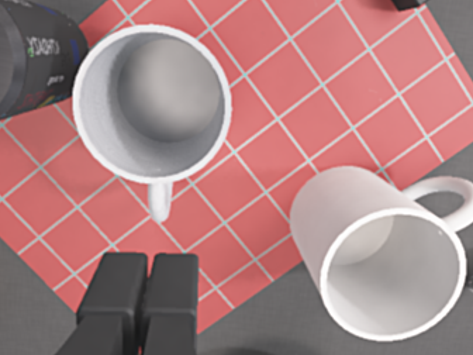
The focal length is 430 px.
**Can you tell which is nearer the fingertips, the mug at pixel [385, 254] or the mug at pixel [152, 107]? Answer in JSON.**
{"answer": "mug at pixel [152, 107]"}

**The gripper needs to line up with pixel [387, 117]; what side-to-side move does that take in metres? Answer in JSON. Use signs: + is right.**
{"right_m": 0.148}

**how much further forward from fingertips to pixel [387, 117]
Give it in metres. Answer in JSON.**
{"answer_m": 0.239}

